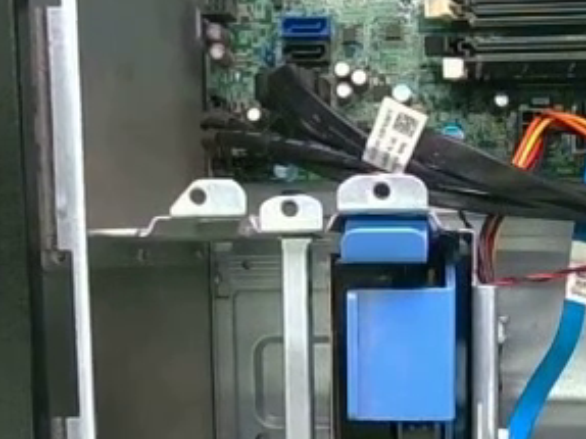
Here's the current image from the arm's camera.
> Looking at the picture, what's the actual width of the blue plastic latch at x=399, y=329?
roughly 21 millimetres
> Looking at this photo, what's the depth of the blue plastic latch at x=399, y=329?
roughly 159 millimetres
